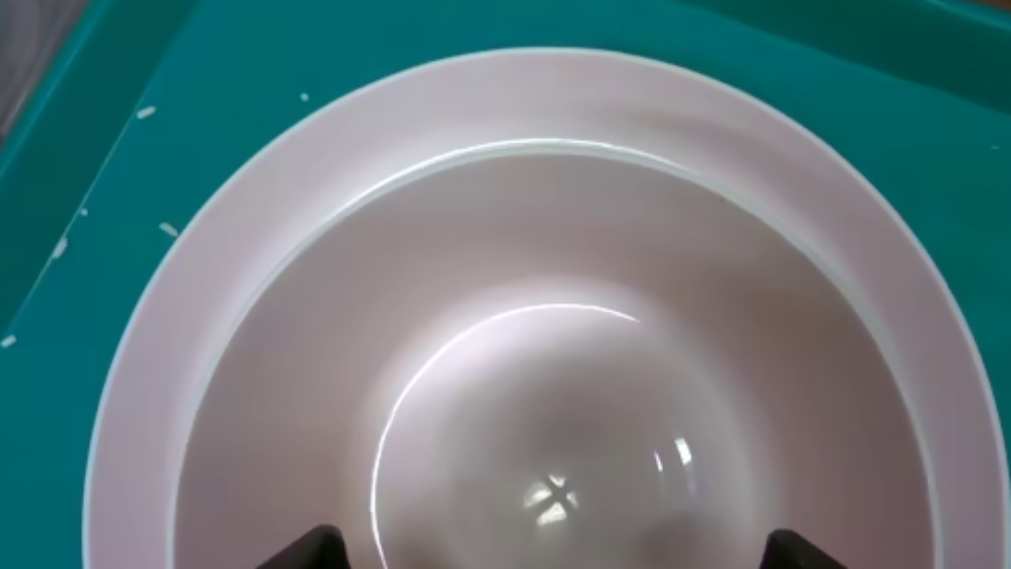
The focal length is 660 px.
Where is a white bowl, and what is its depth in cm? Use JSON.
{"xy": [545, 337], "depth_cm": 15.5}
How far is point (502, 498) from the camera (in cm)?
14.8
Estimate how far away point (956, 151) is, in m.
0.16
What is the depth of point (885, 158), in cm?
15.9
